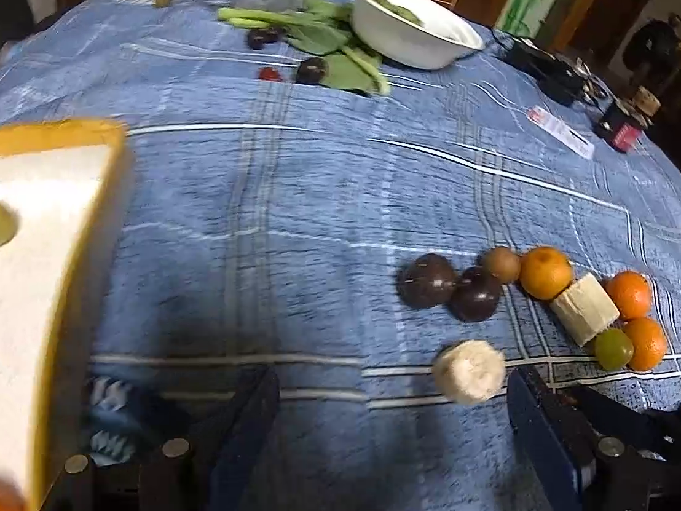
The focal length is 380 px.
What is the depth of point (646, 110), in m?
0.366
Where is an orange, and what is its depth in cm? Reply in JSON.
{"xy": [547, 272], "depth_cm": 20.2}
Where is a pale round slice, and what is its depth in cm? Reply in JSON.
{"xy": [468, 371], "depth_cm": 16.2}
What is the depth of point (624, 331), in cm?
20.9
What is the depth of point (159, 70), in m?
0.235
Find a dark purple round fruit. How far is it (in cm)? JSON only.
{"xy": [475, 296], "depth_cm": 18.1}
